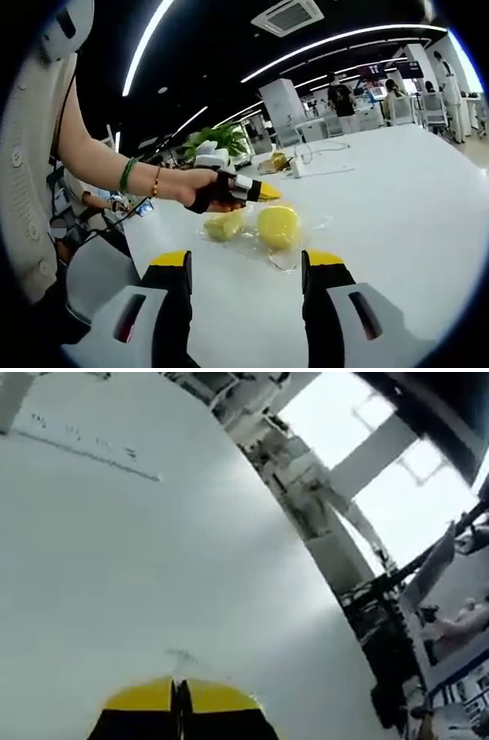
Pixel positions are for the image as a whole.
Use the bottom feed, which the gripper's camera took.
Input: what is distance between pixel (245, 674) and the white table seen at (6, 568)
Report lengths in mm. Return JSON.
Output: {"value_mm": 217}
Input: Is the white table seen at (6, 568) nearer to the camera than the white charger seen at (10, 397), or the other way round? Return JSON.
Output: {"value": "white table"}
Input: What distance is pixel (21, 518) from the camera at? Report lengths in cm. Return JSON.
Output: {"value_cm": 16.5}
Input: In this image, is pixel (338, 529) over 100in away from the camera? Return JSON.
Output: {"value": false}
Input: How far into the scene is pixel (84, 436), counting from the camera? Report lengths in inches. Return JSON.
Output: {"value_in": 11.1}
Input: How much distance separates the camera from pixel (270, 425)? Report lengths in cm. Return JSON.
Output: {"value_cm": 433.5}
